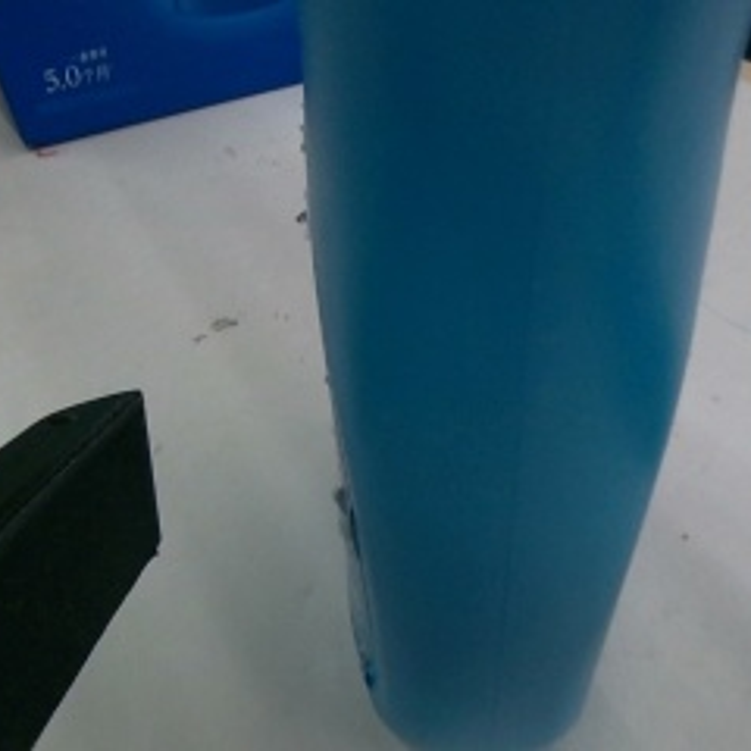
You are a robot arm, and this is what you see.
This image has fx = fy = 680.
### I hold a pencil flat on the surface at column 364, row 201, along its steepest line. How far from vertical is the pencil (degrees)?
7°.

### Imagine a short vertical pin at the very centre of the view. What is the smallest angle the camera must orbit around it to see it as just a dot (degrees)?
48°.

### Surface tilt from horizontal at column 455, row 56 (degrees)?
86°.

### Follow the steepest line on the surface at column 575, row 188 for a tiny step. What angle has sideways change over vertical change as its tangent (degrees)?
7°.

